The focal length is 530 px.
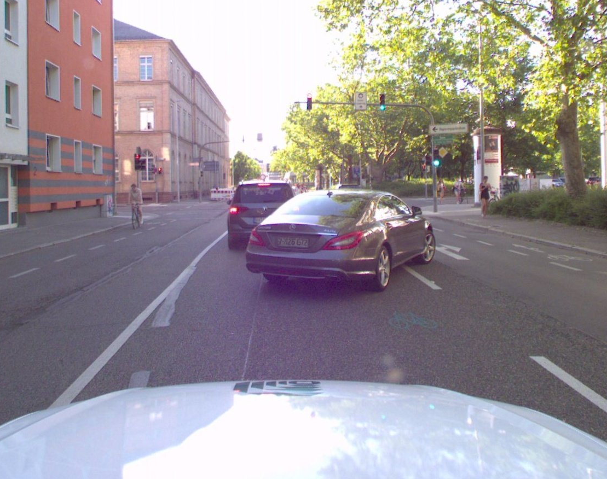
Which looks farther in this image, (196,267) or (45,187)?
(45,187)

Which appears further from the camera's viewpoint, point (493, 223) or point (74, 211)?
point (74, 211)

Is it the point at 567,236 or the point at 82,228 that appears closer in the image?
the point at 567,236

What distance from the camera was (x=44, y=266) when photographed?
34.6 ft

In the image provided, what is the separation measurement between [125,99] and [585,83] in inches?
1387

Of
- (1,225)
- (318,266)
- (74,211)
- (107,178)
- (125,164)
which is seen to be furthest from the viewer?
(125,164)

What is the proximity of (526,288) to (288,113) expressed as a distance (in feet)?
212

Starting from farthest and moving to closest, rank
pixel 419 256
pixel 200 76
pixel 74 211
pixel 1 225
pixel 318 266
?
1. pixel 200 76
2. pixel 74 211
3. pixel 1 225
4. pixel 419 256
5. pixel 318 266

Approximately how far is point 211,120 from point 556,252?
60.8 m

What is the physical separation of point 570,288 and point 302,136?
213ft

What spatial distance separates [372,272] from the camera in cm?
717

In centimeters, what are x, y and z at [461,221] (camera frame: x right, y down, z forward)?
(578, -74, 2032)

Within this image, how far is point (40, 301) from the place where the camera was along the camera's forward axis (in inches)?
289

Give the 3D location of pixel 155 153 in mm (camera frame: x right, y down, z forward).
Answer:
(-12649, -7219, 43357)

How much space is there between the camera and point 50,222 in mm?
19689

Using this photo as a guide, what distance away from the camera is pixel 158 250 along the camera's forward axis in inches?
498

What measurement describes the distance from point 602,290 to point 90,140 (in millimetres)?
21551

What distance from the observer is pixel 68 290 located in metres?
8.14

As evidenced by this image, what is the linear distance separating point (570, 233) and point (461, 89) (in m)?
36.9

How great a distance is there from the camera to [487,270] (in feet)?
31.0

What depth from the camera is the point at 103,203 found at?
2530 centimetres

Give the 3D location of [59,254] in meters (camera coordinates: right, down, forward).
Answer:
(-5.81, 0.33, 12.27)

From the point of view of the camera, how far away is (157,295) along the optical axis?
24.8 feet
